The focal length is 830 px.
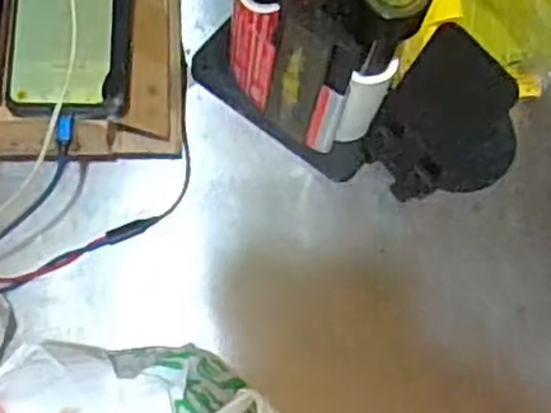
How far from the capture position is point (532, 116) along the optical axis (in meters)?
0.656

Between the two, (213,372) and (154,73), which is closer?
(213,372)

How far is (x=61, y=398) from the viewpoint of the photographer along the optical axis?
0.427 meters

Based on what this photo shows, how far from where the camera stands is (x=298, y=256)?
0.601 meters

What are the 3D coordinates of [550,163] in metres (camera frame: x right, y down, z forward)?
(0.209, -0.033, 0.650)

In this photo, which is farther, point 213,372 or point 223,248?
point 223,248

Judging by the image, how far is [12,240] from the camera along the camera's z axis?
0.571m

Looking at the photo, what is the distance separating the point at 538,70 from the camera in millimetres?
638

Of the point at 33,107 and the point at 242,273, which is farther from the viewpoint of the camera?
the point at 242,273

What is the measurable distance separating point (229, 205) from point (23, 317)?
0.552 ft

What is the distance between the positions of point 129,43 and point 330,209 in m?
0.190

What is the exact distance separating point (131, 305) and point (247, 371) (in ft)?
0.306

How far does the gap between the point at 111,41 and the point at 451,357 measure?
1.037 ft

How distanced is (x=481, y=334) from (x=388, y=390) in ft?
0.260

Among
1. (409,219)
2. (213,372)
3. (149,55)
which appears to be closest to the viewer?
(213,372)

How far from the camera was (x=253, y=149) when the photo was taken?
632 mm

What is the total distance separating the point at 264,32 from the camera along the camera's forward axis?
21.77 inches

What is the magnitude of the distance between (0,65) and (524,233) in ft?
1.282

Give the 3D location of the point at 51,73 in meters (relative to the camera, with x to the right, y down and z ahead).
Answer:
(-0.142, -0.085, 0.517)

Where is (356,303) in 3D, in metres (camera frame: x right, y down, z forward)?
(0.058, 0.069, 0.593)

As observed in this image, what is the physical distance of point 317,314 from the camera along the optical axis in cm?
58.7

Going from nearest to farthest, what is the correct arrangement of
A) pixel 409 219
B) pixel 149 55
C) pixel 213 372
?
pixel 213 372, pixel 149 55, pixel 409 219

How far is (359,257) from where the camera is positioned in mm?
605
